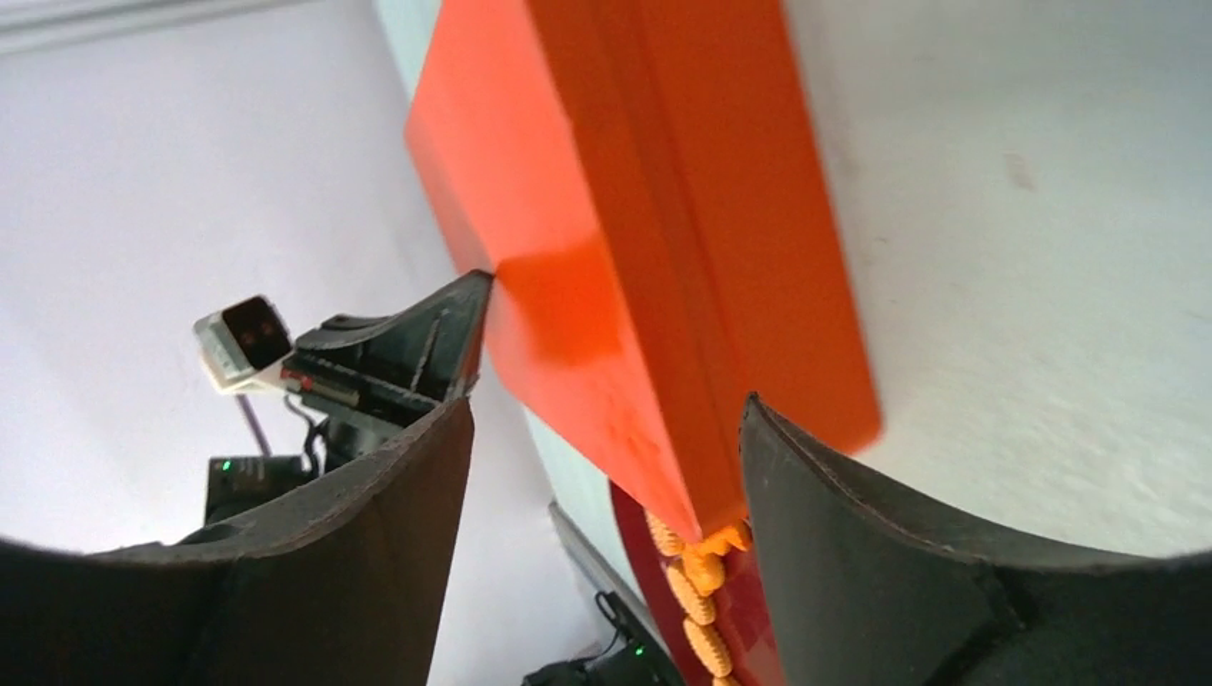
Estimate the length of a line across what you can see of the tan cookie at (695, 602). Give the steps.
True size: about 4.8 cm
Endpoints: (666, 567), (712, 622)
Size in the image = sqrt((712 - 666)^2 + (622 - 567)^2) = 72 px
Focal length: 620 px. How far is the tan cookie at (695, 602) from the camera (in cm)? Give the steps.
Depth = focal length * true size / size in the image = 620 * 4.8 / 72 = 41.3 cm
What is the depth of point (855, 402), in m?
0.205
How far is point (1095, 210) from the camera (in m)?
0.129
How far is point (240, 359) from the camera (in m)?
0.361
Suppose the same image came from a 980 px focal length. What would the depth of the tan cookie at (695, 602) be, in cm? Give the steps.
Depth = focal length * true size / size in the image = 980 * 4.8 / 72 = 65.3 cm
